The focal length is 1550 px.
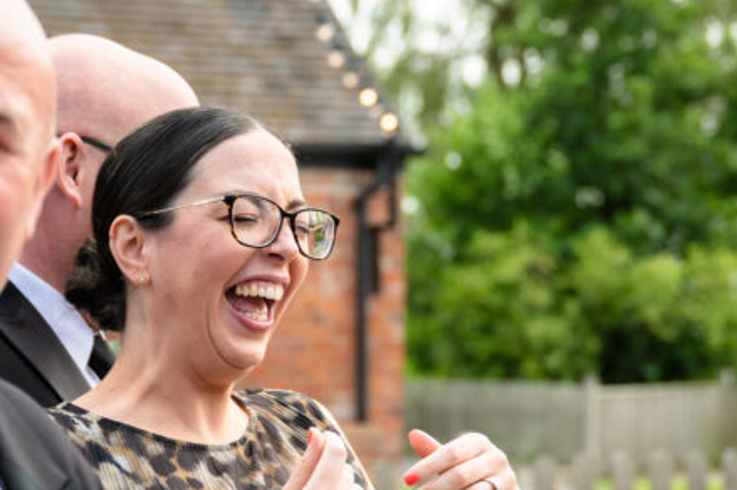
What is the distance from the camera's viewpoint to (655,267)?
25980mm

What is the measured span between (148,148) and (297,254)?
35 cm

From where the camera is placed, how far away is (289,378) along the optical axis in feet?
44.6

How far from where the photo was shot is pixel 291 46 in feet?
49.5

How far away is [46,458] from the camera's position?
1812 mm

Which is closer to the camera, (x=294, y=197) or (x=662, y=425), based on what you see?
(x=294, y=197)

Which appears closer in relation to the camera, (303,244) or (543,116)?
(303,244)

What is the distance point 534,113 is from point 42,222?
79.9 ft

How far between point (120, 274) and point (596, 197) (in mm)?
25388

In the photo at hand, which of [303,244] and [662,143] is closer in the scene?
[303,244]

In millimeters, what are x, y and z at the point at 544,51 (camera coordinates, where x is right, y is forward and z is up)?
(3087, 27816, 3395)

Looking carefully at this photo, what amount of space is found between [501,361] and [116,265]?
2361 centimetres

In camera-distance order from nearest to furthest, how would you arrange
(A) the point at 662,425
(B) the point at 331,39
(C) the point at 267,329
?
(C) the point at 267,329 < (B) the point at 331,39 < (A) the point at 662,425

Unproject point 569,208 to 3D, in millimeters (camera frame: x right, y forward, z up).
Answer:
(3540, 27676, 621)

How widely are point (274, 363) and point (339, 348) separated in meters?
0.72

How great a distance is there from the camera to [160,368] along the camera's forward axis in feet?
9.13

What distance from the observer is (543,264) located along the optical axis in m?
26.6

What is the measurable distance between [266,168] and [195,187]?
13 cm

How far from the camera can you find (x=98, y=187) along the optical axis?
118 inches

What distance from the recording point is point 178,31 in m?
14.6

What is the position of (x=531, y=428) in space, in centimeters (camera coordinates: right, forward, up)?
(245, 2338, -278)

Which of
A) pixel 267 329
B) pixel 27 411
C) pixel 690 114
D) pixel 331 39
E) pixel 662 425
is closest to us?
pixel 27 411

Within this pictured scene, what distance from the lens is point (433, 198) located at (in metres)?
28.0
